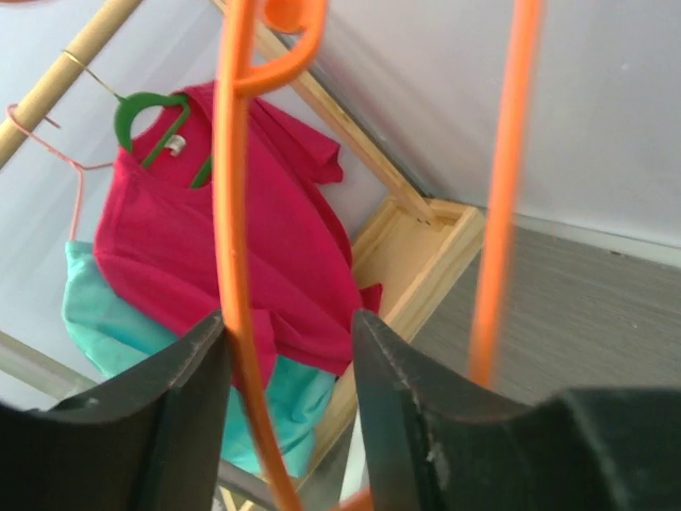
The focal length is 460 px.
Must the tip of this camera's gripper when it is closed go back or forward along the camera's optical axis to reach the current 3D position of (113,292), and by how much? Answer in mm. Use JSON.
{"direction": "forward", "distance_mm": 310}

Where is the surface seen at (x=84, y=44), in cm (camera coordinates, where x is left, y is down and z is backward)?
(29.5, -24.4, -50.6)

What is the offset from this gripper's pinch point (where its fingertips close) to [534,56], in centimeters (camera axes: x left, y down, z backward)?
(-18.5, -19.4, -27.1)

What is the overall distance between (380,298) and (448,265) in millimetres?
142

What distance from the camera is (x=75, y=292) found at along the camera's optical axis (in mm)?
428

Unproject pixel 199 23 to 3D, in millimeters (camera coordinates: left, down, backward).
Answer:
(211, -346, -673)

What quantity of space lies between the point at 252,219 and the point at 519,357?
37.4 centimetres

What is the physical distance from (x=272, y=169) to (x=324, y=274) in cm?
17.2

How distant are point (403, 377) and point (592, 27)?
0.383m

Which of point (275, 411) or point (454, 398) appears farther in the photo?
point (275, 411)

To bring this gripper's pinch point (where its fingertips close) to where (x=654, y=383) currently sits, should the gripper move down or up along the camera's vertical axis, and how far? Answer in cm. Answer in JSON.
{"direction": "down", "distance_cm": 9.7}

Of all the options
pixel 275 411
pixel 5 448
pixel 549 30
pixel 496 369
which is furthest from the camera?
pixel 275 411

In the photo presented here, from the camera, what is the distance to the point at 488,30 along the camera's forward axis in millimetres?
432

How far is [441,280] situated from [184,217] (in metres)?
0.371

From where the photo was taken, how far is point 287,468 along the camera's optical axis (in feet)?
1.983

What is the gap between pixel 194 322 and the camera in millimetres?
489

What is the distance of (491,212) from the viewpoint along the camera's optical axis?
671 millimetres

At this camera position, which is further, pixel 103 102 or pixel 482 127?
pixel 103 102

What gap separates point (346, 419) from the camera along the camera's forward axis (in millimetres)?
654

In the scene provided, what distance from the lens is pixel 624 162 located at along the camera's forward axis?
46.5 centimetres

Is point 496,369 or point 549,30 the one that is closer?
point 549,30

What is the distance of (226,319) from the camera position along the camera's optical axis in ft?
0.406

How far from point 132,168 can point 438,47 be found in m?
0.360

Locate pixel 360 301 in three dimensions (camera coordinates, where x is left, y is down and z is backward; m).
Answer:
(-0.029, 0.072, -0.721)

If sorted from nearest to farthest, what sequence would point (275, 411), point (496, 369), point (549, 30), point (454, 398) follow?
point (454, 398)
point (549, 30)
point (496, 369)
point (275, 411)

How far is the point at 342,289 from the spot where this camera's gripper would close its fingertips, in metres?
0.553

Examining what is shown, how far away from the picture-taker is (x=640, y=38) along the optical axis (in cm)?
34.8
